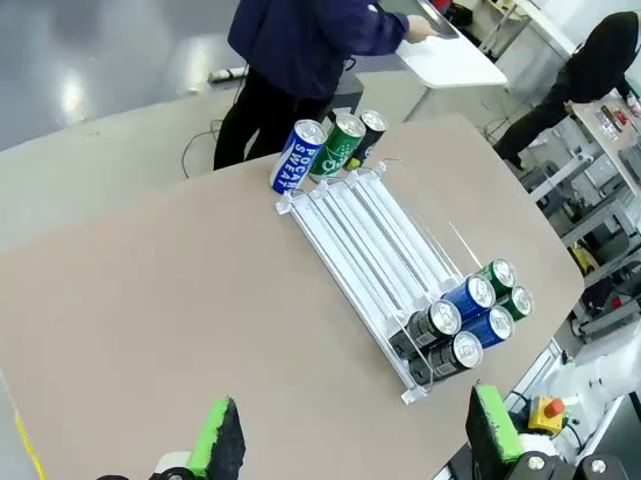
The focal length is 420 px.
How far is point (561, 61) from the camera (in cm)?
311.1
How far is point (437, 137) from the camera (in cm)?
95.7
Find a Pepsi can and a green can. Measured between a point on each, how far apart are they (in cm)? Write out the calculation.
Pepsi can: pixel (475, 296), depth ≈ 57.3 cm
Green can: pixel (500, 272), depth ≈ 61.7 cm
Gap across the image ≈ 7.0 cm
Depth gap = 61.7 - 57.3 = 4.4 cm
Distance = √(gap across the image² + depth gap²) = √(7.0² + 4.4²) = 8.3 cm
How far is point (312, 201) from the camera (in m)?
0.704
